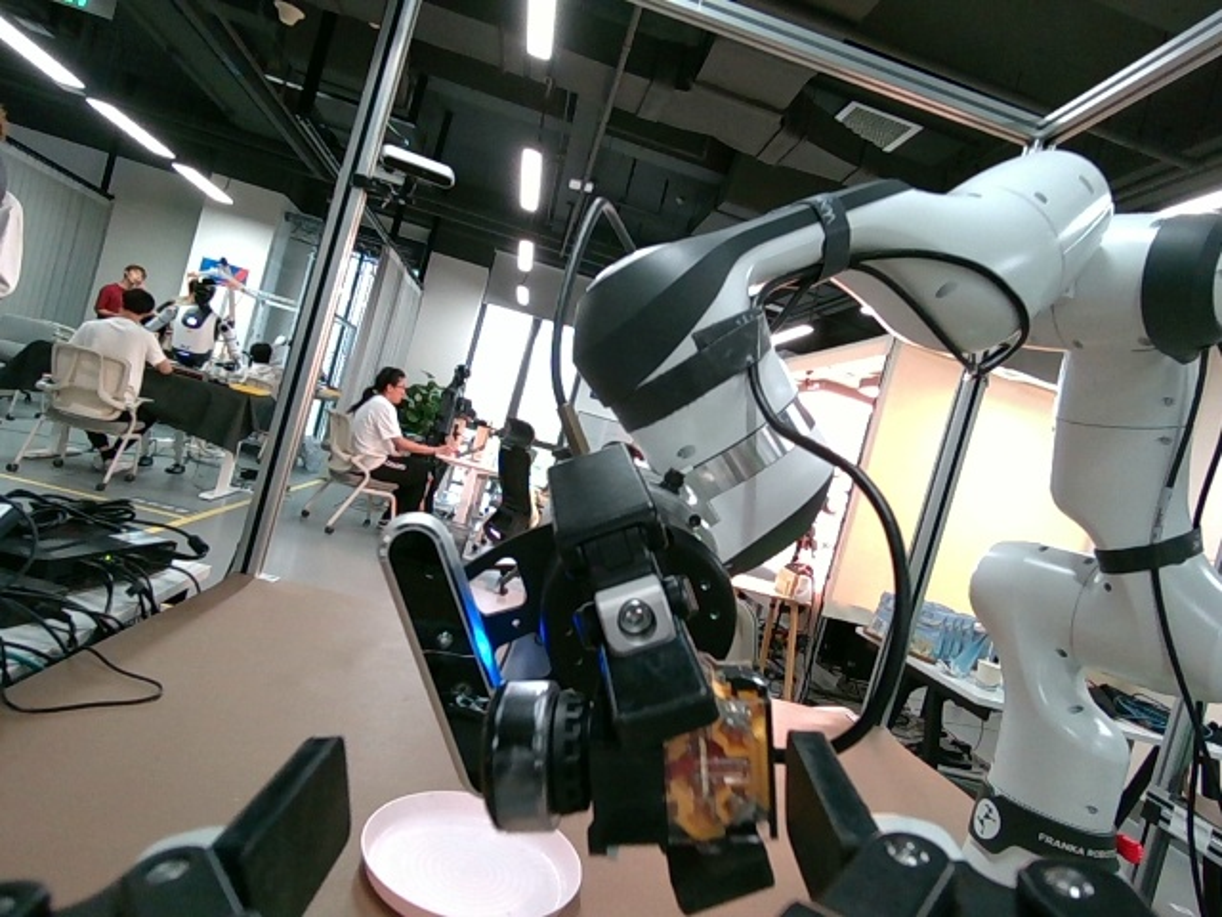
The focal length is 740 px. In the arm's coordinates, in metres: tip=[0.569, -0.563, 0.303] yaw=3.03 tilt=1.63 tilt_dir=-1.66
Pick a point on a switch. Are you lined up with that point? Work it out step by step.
Switch: at (709, 767)
Spot straight below the gripper: below the picture
Gap right in the picture: about 0.044 m
Gap up in the picture: about 0.055 m
Picture right, in the arm's axes = (cos(yaw), sin(yaw)) = (cos(3.03), sin(3.03)) = (-0.994, 0.111)
Picture up, in the arm's axes = (-sin(yaw), cos(yaw)) = (-0.111, -0.994)
Move = gap right * picture right + gap up * picture up = 0.044 * (-0.994, 0.111) + 0.055 * (-0.111, -0.994) = (-0.050, -0.050) m
New position = tip + move = (0.569, -0.563) + (-0.050, -0.050) = (0.519, -0.613) m
Length of the move = sqrt((-0.050)^2 + (-0.050)^2) = 0.071 m
Lined up (within 0.02 m)? 0.071 >= 0.02, so no
